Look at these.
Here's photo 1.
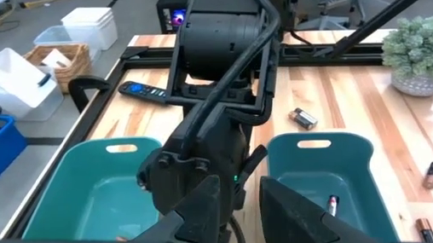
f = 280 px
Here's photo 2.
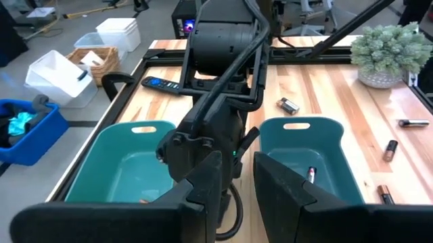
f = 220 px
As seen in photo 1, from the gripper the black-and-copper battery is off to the right.
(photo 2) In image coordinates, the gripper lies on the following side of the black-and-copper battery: left.
